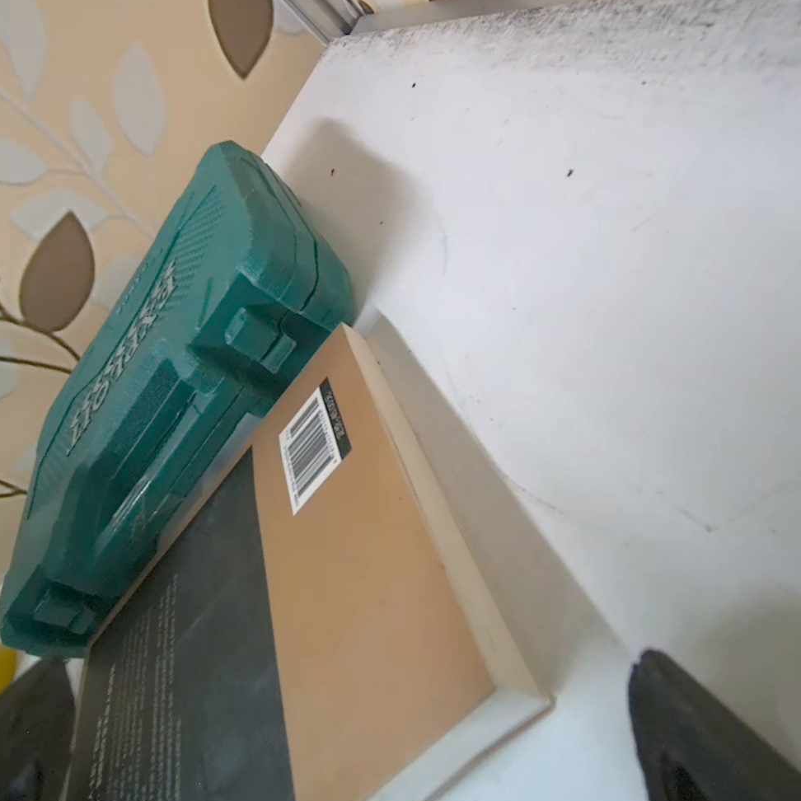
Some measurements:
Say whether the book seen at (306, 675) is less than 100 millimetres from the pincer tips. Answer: Yes
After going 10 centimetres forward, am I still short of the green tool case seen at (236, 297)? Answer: Yes
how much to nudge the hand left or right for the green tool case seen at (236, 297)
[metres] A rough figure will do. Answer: Left: 0.04 metres
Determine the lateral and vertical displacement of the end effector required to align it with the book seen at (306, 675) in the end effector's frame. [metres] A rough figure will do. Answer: Left: 0.01 metres / down: 0.05 metres
